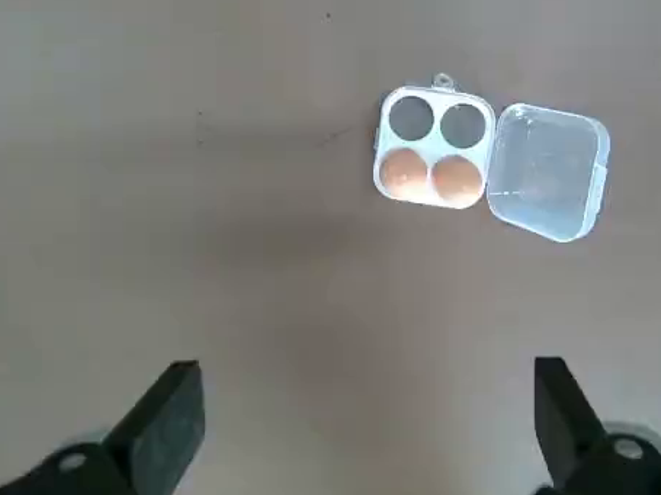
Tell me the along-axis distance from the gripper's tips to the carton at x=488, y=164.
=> About 35.1 centimeters
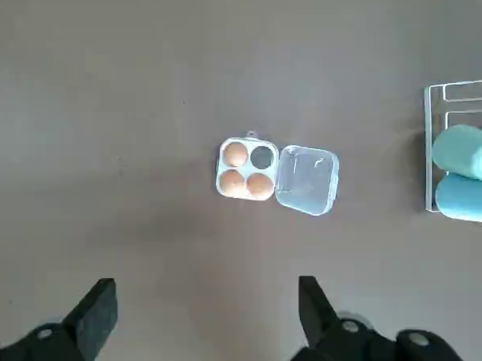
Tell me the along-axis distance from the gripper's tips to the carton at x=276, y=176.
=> About 38.0 centimeters
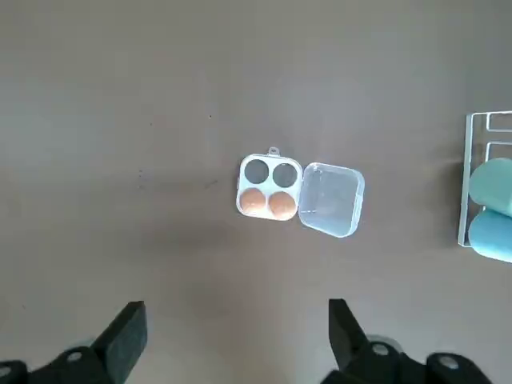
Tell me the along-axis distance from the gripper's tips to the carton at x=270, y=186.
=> About 35.7 centimeters
